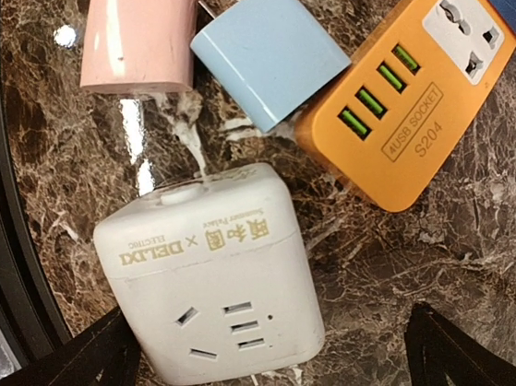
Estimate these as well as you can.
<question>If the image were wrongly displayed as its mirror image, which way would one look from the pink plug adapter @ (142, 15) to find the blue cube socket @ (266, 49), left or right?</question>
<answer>left</answer>
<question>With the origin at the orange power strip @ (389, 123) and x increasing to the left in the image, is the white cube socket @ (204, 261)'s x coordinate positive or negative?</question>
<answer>positive</answer>
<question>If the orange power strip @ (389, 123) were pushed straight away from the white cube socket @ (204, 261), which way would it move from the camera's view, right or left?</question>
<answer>right</answer>
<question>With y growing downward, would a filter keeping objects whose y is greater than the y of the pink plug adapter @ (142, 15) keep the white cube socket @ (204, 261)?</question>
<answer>yes</answer>
